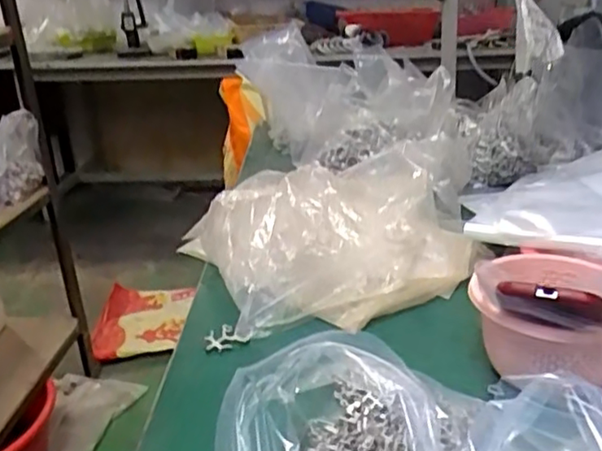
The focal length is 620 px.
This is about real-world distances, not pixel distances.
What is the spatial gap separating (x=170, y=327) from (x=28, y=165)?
2.418 feet

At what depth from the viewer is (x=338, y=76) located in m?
1.292

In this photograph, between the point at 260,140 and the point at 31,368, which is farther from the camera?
the point at 31,368

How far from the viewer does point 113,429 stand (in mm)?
1604

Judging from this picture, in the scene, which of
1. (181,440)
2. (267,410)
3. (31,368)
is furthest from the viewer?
(31,368)

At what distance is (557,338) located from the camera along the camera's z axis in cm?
48.4

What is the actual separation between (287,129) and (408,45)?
3.980ft

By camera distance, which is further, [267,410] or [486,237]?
[486,237]

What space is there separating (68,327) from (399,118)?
1.137m

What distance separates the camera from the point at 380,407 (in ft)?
1.651

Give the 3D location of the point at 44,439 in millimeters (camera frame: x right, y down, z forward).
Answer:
(-611, 511, 1535)

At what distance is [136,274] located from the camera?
2370mm

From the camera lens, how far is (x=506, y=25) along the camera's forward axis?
6.779ft

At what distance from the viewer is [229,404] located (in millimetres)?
434

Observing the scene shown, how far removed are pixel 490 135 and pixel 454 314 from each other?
1.391 feet

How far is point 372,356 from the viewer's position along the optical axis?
0.416 metres

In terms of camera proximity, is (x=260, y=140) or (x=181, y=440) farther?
(x=260, y=140)

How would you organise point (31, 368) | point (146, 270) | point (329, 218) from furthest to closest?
point (146, 270), point (31, 368), point (329, 218)

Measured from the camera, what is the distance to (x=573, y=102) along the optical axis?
0.895 m

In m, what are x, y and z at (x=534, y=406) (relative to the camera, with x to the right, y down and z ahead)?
(0.141, 0.109, 0.367)

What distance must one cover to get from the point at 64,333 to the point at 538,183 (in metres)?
1.351

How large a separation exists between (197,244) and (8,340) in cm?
96.9

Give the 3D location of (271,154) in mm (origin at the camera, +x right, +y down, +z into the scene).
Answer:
(-61, -148, 1300)
